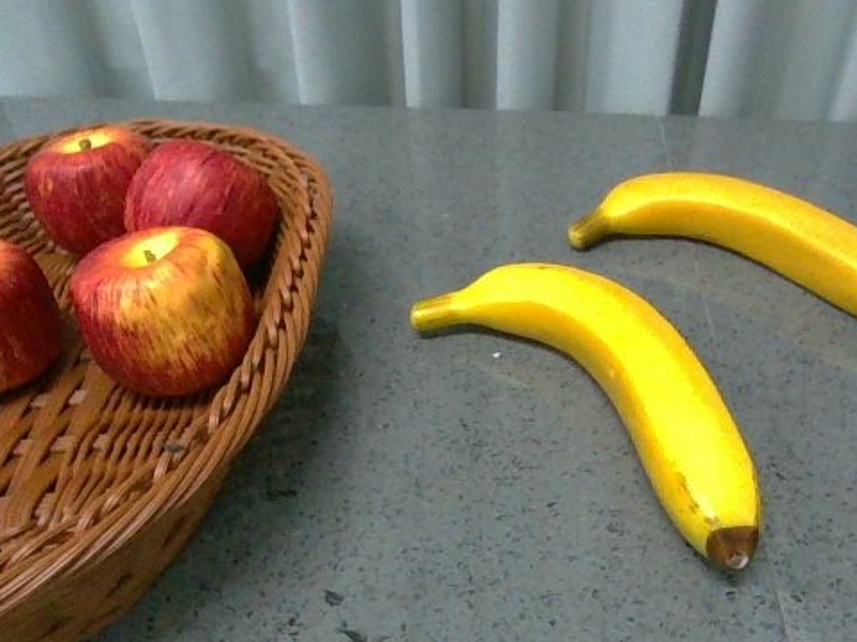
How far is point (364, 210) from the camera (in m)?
0.479
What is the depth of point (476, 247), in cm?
43.4
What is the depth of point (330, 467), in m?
0.293
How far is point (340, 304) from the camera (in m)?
0.391
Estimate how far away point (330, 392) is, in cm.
32.9
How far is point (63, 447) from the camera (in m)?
0.284
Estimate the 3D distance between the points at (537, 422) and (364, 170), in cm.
28.4
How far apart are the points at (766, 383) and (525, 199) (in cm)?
21.6
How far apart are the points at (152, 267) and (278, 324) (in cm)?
6.4
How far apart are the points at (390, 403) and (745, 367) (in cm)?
17.2
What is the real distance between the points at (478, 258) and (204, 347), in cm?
18.2
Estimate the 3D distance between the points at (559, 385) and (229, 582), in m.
0.163
